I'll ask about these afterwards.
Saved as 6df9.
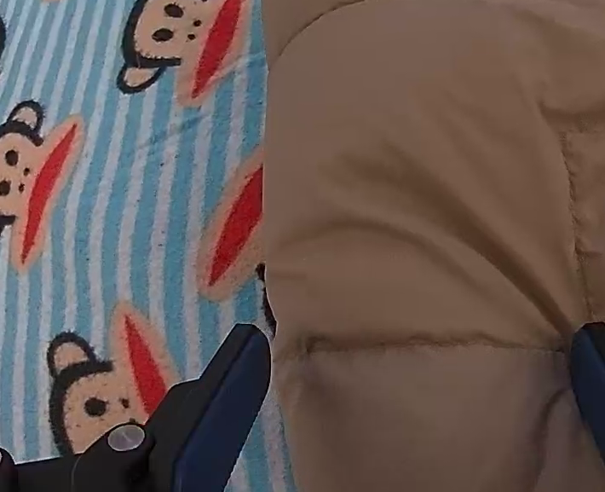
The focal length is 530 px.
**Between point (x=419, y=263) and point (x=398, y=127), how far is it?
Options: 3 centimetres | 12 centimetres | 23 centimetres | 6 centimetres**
3 centimetres

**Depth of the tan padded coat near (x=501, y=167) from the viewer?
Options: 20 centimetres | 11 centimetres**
11 centimetres

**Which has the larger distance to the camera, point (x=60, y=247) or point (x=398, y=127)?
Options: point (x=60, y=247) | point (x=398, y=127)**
point (x=60, y=247)

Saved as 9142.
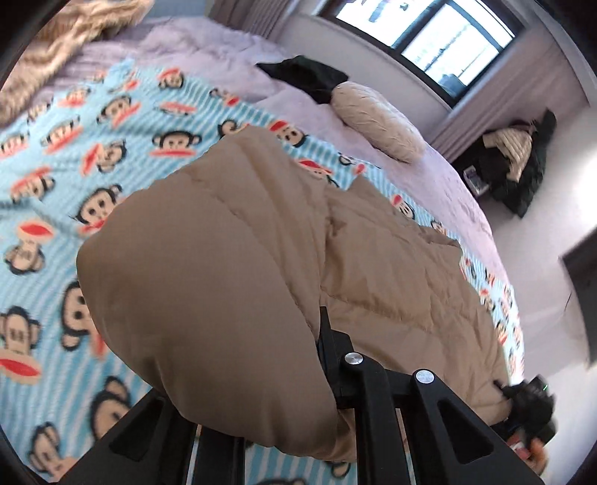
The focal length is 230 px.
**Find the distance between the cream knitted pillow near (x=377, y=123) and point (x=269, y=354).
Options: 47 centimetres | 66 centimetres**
66 centimetres

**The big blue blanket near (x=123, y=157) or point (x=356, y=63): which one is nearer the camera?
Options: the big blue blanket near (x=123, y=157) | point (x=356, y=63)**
the big blue blanket near (x=123, y=157)

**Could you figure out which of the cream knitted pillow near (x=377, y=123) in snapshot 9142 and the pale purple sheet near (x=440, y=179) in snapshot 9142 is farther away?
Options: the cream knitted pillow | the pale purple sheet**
the pale purple sheet

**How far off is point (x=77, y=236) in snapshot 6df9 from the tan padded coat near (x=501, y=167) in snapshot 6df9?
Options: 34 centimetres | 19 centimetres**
19 centimetres

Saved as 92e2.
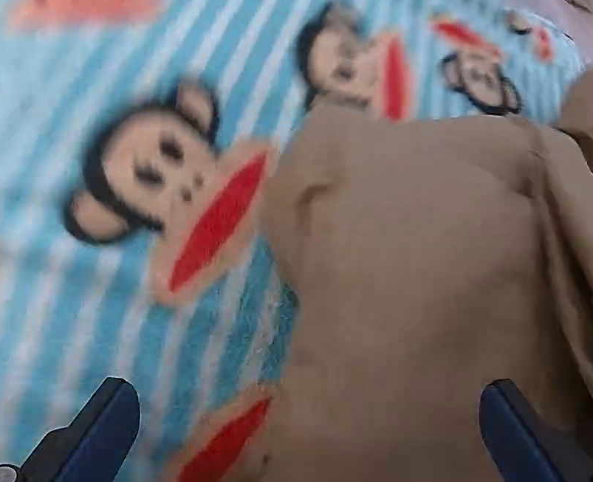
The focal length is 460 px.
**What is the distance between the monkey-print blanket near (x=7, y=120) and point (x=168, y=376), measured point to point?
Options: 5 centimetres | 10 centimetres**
10 centimetres

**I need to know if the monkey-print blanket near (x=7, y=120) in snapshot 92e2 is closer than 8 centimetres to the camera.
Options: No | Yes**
No

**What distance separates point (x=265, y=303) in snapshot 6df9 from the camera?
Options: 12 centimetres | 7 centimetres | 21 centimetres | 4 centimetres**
21 centimetres

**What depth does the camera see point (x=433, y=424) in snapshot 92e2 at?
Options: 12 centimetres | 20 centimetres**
12 centimetres

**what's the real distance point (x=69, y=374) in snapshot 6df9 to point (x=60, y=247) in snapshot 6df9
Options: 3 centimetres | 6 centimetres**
6 centimetres

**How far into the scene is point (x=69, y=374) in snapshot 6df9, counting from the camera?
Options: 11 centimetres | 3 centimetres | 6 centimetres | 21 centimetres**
21 centimetres

